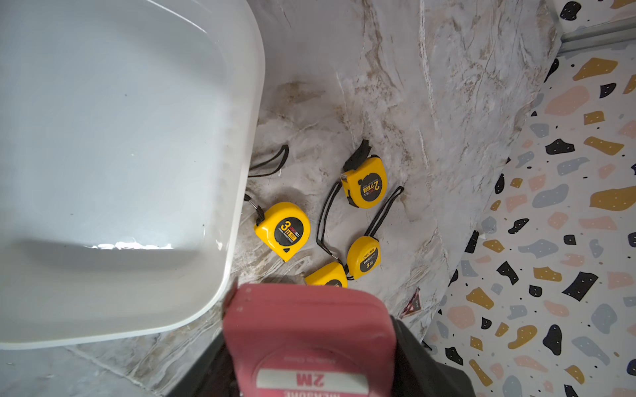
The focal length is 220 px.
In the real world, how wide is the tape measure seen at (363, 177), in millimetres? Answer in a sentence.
In reality, the tape measure seen at (363, 177) is 60 millimetres wide.

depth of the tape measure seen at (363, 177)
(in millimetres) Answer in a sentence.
The estimated depth of the tape measure seen at (363, 177) from the camera is 280 millimetres.

